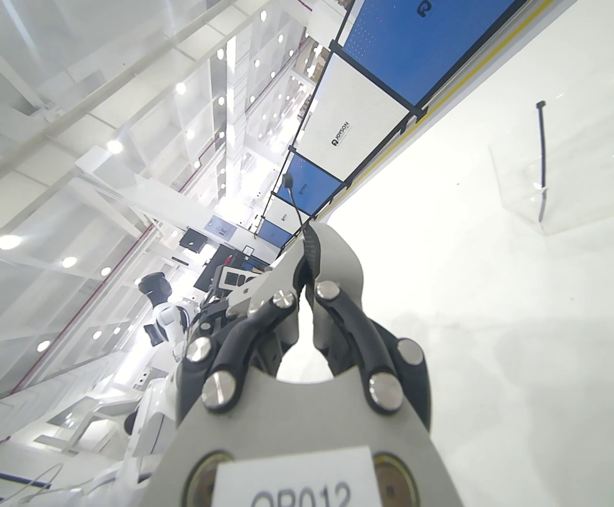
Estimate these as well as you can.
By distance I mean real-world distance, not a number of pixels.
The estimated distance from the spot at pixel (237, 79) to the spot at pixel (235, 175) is 210.7 cm.
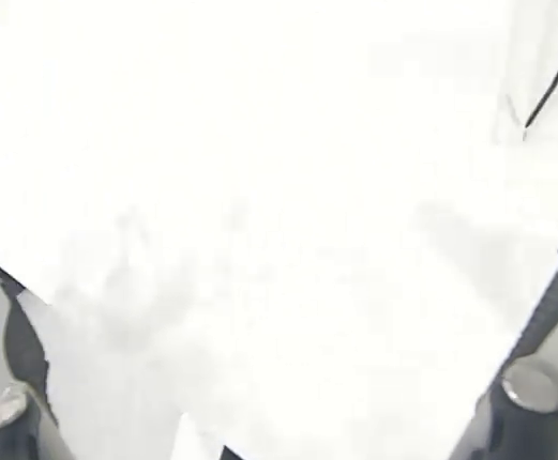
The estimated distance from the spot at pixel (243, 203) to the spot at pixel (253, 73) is 8.6 cm.
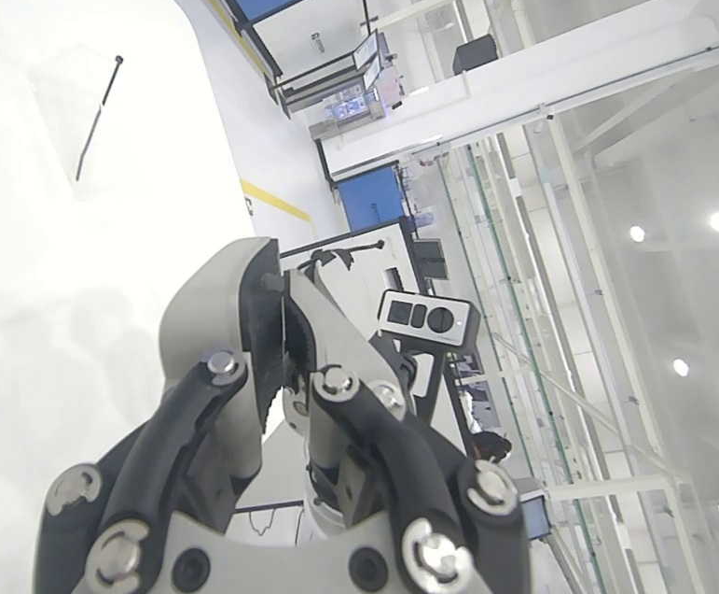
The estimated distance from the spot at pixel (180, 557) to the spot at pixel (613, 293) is 502.0 cm.
